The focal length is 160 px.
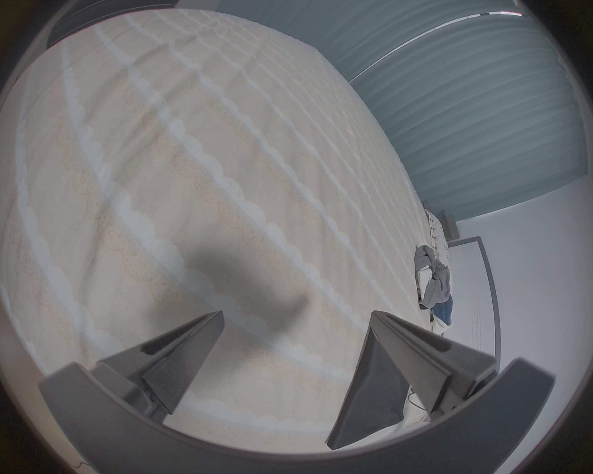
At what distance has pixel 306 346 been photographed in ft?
0.47

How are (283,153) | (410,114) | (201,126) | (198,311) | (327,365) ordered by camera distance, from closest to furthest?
(198,311), (201,126), (327,365), (283,153), (410,114)

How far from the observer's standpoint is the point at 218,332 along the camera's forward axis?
0.08m

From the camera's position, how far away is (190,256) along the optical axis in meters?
0.10

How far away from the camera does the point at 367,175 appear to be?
35.0cm

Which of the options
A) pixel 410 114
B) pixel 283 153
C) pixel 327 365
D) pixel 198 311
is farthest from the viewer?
pixel 410 114

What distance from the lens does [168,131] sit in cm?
10.3

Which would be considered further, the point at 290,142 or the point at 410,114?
the point at 410,114

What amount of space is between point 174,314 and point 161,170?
0.11m

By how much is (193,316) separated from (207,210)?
0.08m

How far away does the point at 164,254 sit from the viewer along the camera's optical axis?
9.0 cm

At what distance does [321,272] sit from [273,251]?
66 mm

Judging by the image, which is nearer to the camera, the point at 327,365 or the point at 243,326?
the point at 243,326

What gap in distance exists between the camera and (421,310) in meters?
0.46

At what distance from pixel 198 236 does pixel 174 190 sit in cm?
4.1

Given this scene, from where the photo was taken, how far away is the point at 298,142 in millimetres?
213

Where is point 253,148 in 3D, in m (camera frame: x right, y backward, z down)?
(-0.046, -0.160, -0.098)

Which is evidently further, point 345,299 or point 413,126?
point 413,126

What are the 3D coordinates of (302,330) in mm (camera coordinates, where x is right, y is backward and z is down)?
(7, -145, 93)

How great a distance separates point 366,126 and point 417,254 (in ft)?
1.79

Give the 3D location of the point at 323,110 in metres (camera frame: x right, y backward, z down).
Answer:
(0.063, -0.302, -0.286)

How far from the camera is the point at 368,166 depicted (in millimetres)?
375

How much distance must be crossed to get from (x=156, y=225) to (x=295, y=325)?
144 millimetres
